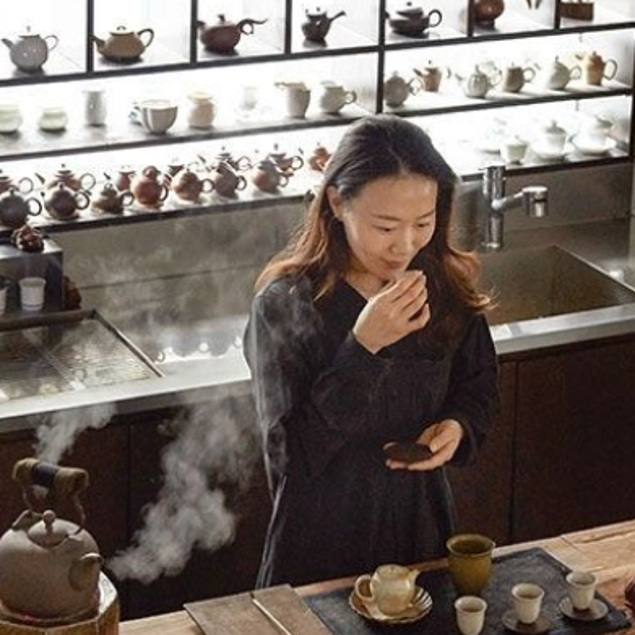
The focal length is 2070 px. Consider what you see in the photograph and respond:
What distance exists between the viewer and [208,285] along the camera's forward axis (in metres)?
5.67

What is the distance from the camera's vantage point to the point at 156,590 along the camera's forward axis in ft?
16.5

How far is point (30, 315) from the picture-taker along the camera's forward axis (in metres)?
5.26

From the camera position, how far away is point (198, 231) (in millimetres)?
5637

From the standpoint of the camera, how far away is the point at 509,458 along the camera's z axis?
5358 mm

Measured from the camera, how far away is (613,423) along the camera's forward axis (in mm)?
5505

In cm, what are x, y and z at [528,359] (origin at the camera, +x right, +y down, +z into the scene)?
(54, 11, 531)

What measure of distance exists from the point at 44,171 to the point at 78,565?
2.46m

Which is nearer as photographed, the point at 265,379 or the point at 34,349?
the point at 265,379

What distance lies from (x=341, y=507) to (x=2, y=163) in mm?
1830

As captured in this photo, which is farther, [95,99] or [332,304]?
[95,99]

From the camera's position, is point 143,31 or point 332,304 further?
point 143,31

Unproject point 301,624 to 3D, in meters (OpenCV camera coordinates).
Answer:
(-0.03, 0.54, 3.66)

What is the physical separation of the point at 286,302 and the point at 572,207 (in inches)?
93.5

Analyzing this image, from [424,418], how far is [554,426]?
1.39 meters

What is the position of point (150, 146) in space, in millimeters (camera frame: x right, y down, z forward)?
(-450, -458, 5587)

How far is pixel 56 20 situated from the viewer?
5.48 m

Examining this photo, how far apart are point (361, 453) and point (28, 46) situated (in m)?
1.73

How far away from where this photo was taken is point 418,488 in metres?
4.13

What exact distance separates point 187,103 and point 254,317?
1.70 m

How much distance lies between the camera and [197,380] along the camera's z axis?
4.93 m
